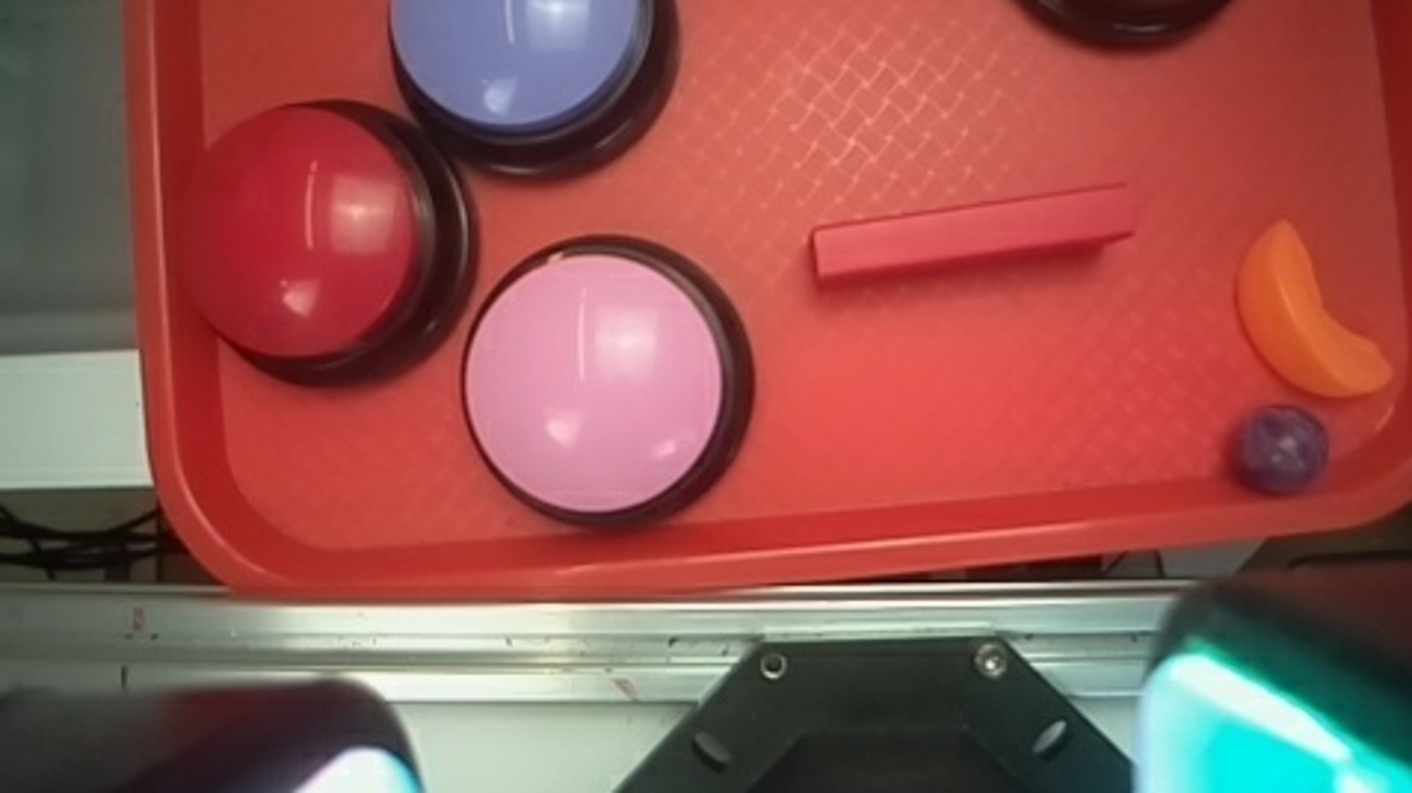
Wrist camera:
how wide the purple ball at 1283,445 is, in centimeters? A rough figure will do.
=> I'd put it at 3 cm.
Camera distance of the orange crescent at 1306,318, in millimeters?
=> I'd say 290 mm.
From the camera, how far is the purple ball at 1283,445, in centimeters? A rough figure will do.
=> Roughly 28 cm from the viewpoint.
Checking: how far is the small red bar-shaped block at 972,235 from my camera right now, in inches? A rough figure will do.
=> It's 11 in away.
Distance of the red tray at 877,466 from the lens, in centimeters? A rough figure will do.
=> It's roughly 30 cm from the lens.
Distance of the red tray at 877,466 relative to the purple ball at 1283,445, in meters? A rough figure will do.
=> They're about 0.12 m apart.
